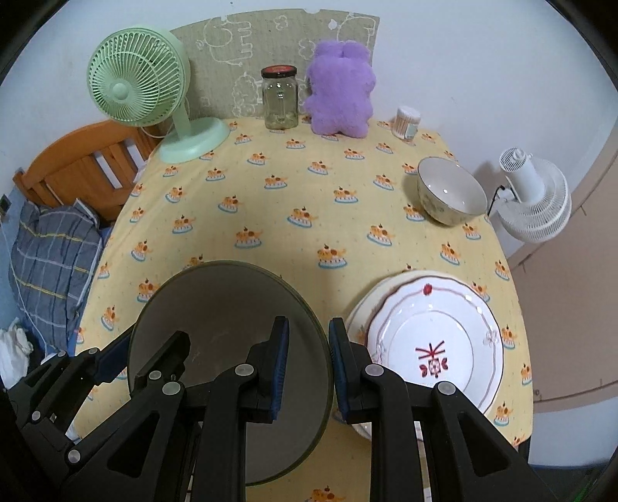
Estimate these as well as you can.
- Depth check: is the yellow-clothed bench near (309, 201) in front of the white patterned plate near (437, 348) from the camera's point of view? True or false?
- false
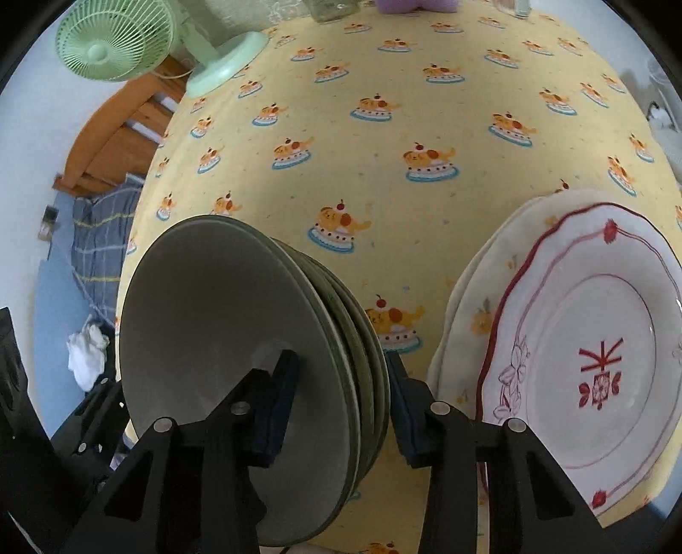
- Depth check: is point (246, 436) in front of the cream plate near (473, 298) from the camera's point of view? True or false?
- true
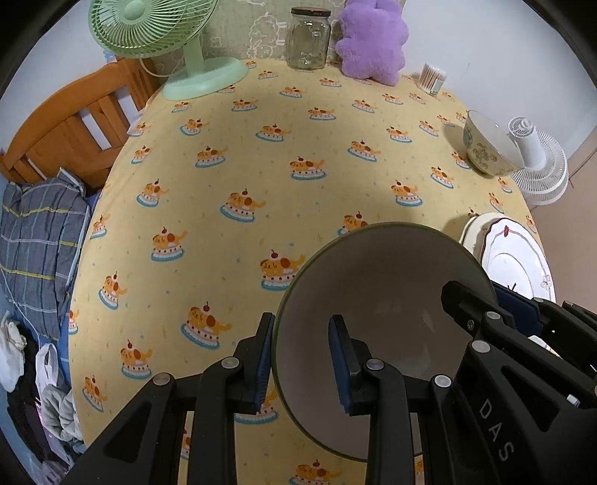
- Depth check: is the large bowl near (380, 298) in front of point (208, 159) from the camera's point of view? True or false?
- true
